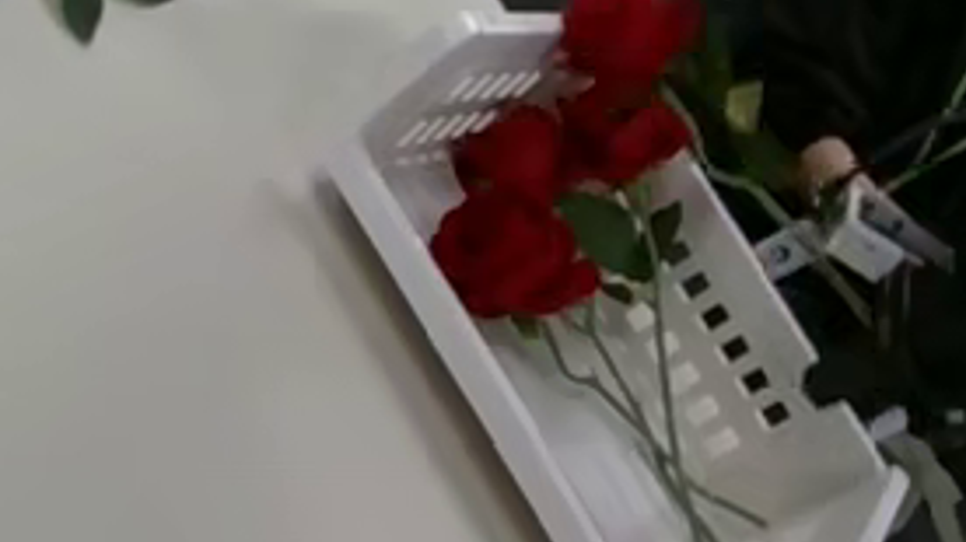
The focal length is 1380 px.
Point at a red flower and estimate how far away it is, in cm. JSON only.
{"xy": [484, 250], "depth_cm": 75.4}
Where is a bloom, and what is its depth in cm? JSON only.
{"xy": [526, 148], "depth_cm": 82.7}
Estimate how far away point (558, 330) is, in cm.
86.7
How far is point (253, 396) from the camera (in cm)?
61.8
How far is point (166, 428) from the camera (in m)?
0.56
